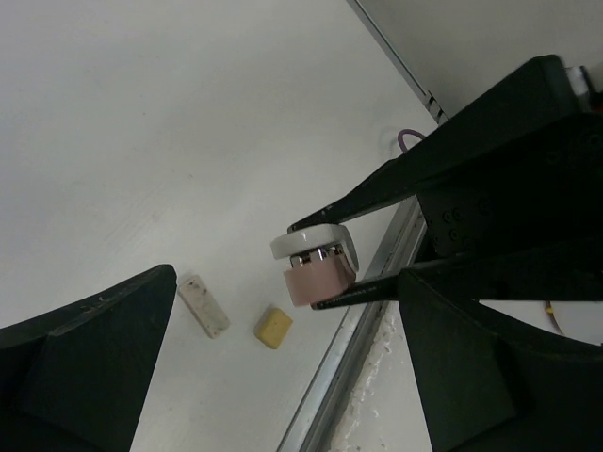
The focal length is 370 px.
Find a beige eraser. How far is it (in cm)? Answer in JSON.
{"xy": [270, 331], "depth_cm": 34.1}
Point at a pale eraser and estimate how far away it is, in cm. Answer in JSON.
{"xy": [200, 300], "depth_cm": 31.0}
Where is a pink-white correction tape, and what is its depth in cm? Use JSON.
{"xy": [321, 251], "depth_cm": 14.9}
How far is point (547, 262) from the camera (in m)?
0.125
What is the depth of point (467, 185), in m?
0.168
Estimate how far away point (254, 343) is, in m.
0.340
